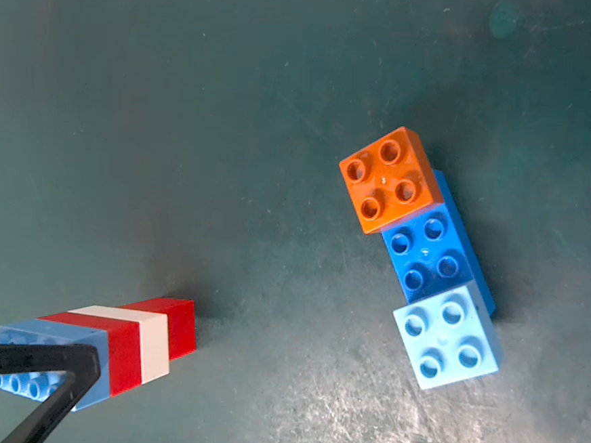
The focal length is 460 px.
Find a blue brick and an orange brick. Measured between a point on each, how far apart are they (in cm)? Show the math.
Blue brick: at (445, 328), depth: about 17.9 cm
Orange brick: at (391, 181), depth: about 18.8 cm
Difference in the image plane: about 5.8 cm
Depth difference = 18.8 - 17.9 = 0.9 cm
Straight-line distance = sqrt(difference in the image plane^2 + depth difference^2) = sqrt(5.8^2 + 0.9^2) = 5.9 cm
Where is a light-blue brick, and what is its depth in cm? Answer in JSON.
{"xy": [34, 385], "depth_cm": 20.6}
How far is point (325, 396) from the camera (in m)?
0.25
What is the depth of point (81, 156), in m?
0.35
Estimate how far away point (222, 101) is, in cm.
27.9
